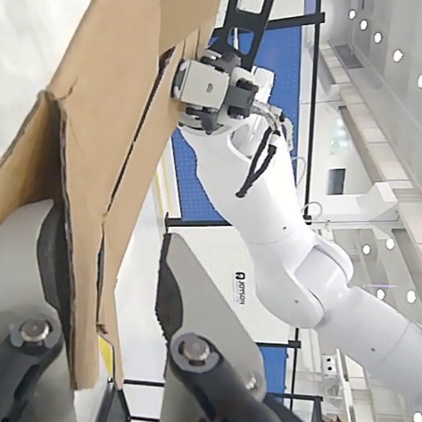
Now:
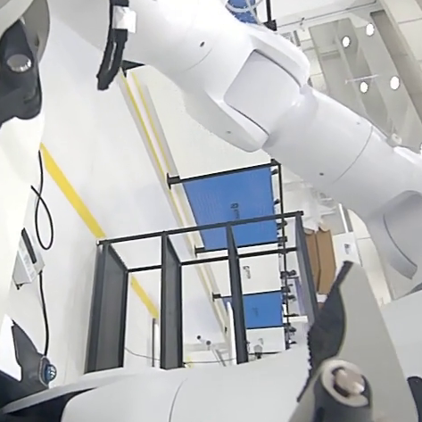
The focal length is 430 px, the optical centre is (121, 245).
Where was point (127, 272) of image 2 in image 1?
[129, 419]
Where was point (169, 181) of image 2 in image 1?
hidden
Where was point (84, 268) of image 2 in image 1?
[91, 403]
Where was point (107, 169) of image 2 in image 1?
[132, 310]
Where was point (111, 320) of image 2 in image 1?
out of view
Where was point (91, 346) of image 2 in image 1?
out of view
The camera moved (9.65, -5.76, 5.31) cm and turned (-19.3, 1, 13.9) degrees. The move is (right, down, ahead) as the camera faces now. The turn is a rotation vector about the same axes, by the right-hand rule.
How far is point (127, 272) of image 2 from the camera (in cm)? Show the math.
In image 1: (129, 419)
Lens distortion: small
Without the rotation = (129, 419) rotated by (19.3, -1, -13.9) degrees = (143, 261)
Disparity in x = 143 - 127 = 16 px
Pixels from centre = 143 - 121 = 22 px
Depth = (focal length * move right - pixels from centre * move ahead) / disparity = (430 * 9.65 - 22 * 5.31) / 16 = (4149.5 - 116.82) / 16 = 4032.68 / 16 = 252.0 cm
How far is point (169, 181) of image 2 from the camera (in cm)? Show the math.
In image 1: hidden, so can't triangulate
Depth by eye: about 398.5 cm
